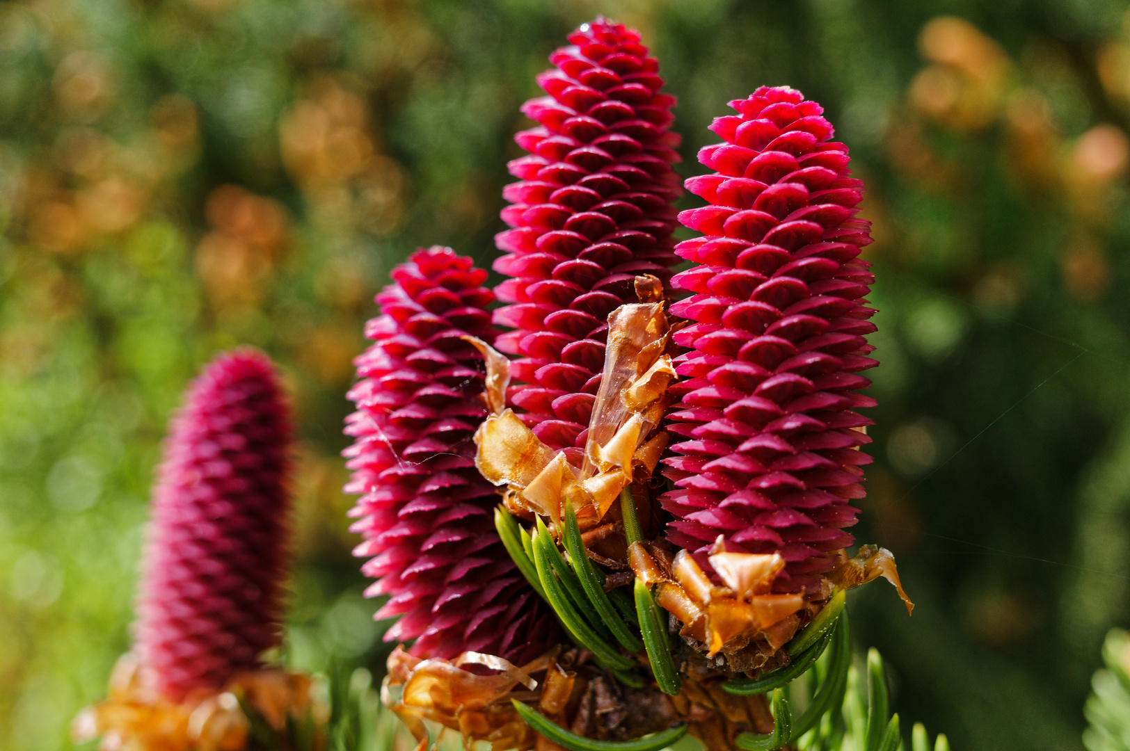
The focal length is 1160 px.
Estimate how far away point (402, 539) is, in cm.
10.5
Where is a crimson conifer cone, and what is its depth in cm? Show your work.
Position in the image: (771, 341)
Endpoints: (778, 87), (778, 588)
Span in the image = 588 - 87 = 501 px
Actual span ~ 3.9 cm
Distance = focal length * actual span / span in the image = 1160 * 3.9 / 501 = 9.0 cm
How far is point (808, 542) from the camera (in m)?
0.09
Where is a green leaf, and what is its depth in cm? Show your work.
Position in the image: (595, 584)
Endpoints: (565, 505), (628, 651)
Span in the image = sqrt((628 - 565)**2 + (651 - 505)**2) = 159 px
Actual span ~ 1.3 cm
Distance = focal length * actual span / span in the image = 1160 * 1.3 / 159 = 9.5 cm
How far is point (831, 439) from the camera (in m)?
0.09
